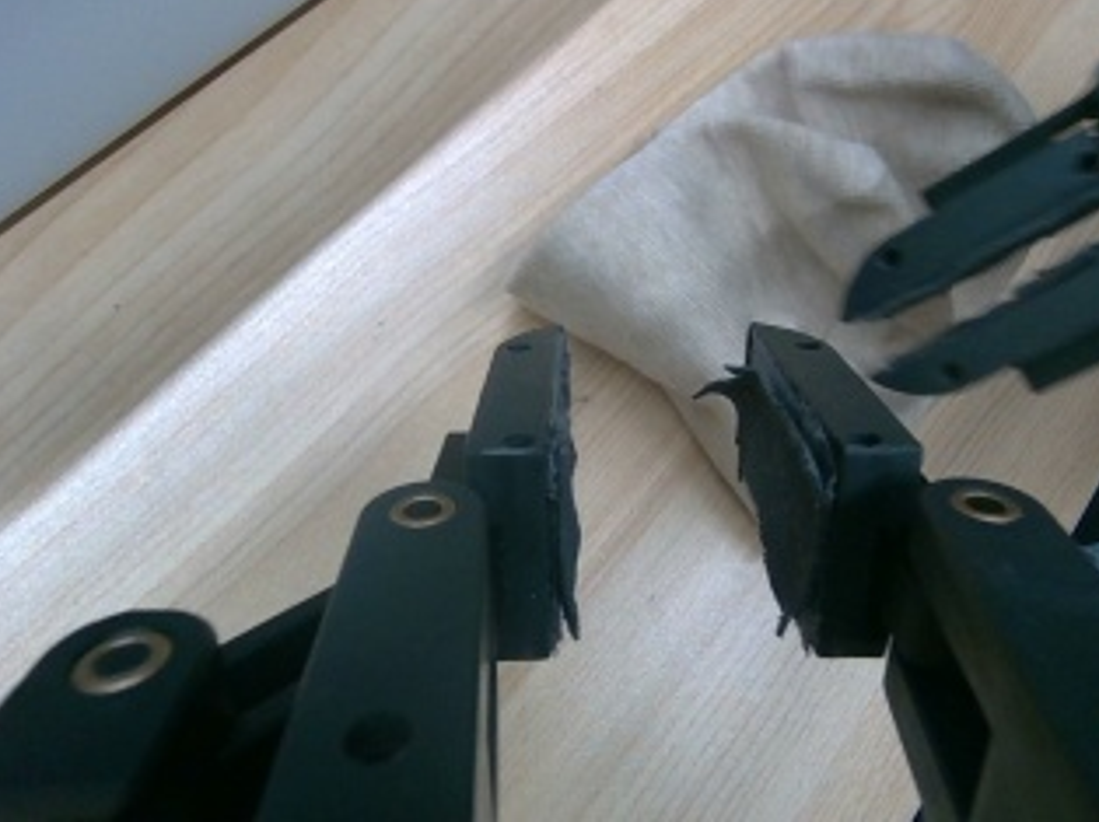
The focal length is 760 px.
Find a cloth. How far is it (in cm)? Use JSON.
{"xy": [719, 236], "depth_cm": 16.1}
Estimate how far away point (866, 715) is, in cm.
16.2
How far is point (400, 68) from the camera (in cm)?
17.8
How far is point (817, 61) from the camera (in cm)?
16.5
